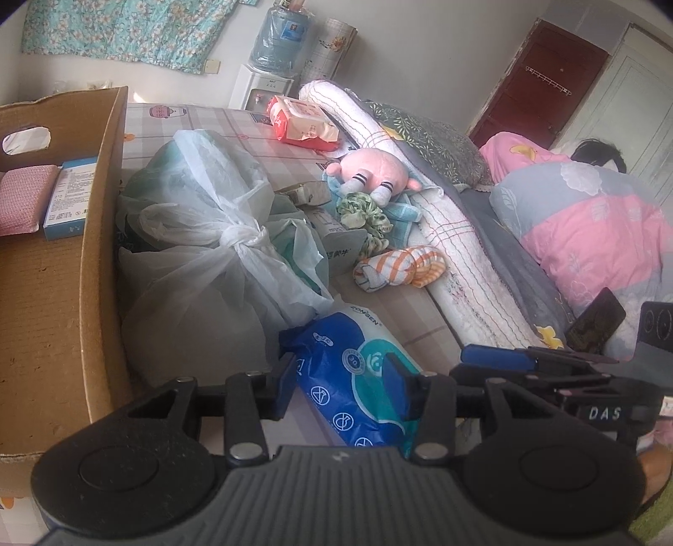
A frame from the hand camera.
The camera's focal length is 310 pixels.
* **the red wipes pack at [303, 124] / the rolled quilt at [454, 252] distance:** 349 millimetres
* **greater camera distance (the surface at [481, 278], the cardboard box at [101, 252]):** the surface at [481, 278]
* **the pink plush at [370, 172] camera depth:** 409 millimetres
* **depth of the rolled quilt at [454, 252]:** 406 millimetres
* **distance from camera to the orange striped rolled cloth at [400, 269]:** 349 millimetres
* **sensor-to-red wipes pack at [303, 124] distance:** 510 millimetres
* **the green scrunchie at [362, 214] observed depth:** 365 millimetres
